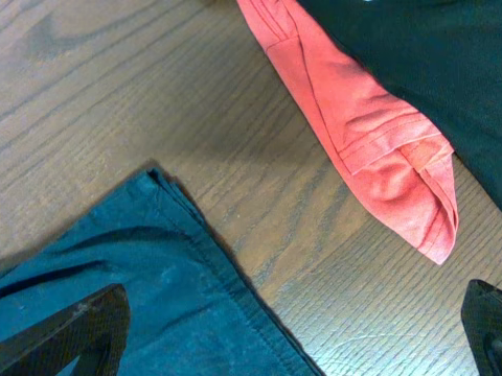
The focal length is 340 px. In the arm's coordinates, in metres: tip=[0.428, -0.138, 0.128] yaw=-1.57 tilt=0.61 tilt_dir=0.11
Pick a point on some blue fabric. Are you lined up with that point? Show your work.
Blue fabric: pixel (206, 330)
Going straight down, the gripper lands at: (308, 273)
Gap right in the image: about -0.068 m
Gap up in the image: about -0.038 m
Image right, in the arm's axes = (cos(yaw), sin(yaw)) = (cos(-1.57), sin(-1.57)) = (0.001, -1.000)
Image up, in the arm's axes = (-sin(yaw), cos(yaw)) = (1.000, 0.001)
Move = gap right * image right + gap up * image up = -0.068 * (0.001, -1.000) + (-0.038) * (1.000, 0.001) = (-0.038, 0.068) m
Goal = tip + move = (0.428, -0.138) + (-0.038, 0.068) = (0.390, -0.070) m
Distance to move = sqrt((-0.038)^2 + 0.068^2) = 0.078 m
Lined up (within 0.02 m)? 0.078 >= 0.02, so no
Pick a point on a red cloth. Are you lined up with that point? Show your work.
Red cloth: pixel (387, 147)
Going straight down, the gripper lands at: (308, 273)
Gap right in the image: about 0.051 m
Gap up in the image: about 0.079 m
Image right, in the arm's axes = (cos(yaw), sin(yaw)) = (cos(-1.57), sin(-1.57)) = (0.001, -1.000)
Image up, in the arm's axes = (-sin(yaw), cos(yaw)) = (1.000, 0.001)
Move = gap right * image right + gap up * image up = 0.051 * (0.001, -1.000) + 0.079 * (1.000, 0.001) = (0.079, -0.051) m
Goal = tip + move = (0.428, -0.138) + (0.079, -0.051) = (0.507, -0.189) m
Distance to move = sqrt(0.079^2 + (-0.051)^2) = 0.094 m
Lined up (within 0.02 m)? 0.094 >= 0.02, so no
